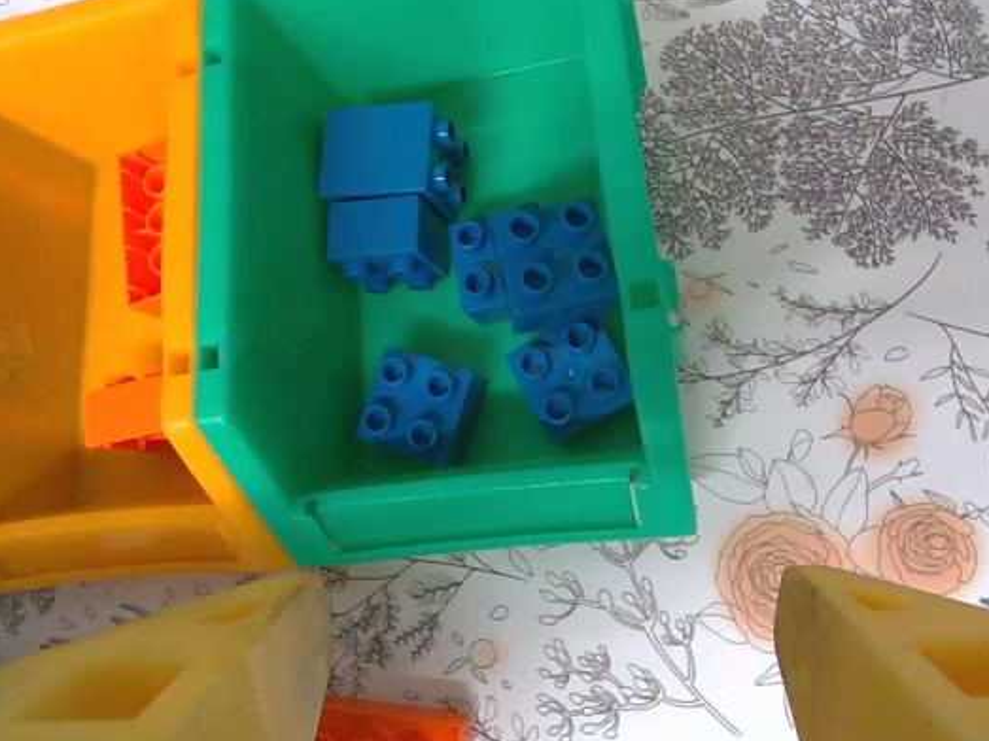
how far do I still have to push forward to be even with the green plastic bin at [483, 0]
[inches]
about 7.2 inches
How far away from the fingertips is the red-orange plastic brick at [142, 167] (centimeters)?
about 25.7 centimeters
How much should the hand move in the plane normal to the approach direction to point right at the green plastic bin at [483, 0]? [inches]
left: 0.8 inches and up: 2.6 inches
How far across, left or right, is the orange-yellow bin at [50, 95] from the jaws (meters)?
left: 0.174 meters
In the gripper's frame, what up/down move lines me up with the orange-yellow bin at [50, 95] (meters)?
up: 0.036 meters
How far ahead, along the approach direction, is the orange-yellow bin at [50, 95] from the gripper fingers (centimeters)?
about 19.9 centimeters
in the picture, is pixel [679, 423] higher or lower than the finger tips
higher
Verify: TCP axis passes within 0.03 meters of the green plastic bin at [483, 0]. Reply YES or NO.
NO
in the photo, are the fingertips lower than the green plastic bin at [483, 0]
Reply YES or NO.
YES
